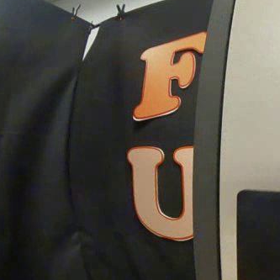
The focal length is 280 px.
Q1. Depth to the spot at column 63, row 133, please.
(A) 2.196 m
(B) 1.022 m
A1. B

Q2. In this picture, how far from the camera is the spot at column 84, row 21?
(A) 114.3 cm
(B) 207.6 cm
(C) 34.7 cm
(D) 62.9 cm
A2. A

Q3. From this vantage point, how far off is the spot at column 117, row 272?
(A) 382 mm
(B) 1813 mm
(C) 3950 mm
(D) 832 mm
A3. D

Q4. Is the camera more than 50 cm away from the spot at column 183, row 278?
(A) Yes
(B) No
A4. A

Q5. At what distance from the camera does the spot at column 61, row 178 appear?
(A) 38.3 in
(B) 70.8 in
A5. A

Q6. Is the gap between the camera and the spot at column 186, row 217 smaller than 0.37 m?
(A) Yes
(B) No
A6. B

